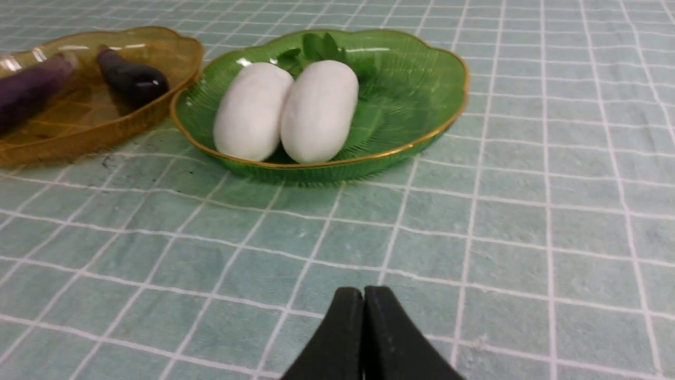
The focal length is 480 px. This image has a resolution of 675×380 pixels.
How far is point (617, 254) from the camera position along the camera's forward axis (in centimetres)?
29.9

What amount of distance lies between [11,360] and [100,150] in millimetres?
218

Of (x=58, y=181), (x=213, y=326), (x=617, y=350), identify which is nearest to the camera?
(x=617, y=350)

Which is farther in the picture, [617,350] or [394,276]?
[394,276]

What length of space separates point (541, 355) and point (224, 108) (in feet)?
0.939

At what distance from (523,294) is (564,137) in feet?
0.599

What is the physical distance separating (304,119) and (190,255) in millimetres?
130

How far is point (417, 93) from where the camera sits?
0.472m

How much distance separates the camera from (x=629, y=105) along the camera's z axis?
1.428 ft

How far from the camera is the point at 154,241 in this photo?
1.116ft

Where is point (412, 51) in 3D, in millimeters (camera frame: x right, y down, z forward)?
(67, -152, 494)

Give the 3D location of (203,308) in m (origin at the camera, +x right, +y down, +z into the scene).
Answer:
(-0.087, 0.066, 0.290)

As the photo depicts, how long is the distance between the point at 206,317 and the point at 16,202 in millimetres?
226

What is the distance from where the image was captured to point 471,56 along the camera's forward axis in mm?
545

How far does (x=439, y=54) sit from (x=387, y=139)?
0.393 feet

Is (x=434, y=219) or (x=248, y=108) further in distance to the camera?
(x=248, y=108)

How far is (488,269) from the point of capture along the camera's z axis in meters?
0.296

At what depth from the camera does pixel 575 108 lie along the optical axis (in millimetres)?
439

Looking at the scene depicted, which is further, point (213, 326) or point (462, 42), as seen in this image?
point (462, 42)

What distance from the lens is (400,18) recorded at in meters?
0.664

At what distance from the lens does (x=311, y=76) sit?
15.82 inches

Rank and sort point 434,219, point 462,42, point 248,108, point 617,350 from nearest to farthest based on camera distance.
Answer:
point 617,350 < point 434,219 < point 248,108 < point 462,42

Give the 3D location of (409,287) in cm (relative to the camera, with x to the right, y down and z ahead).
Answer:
(3.7, 5.4, 29.1)
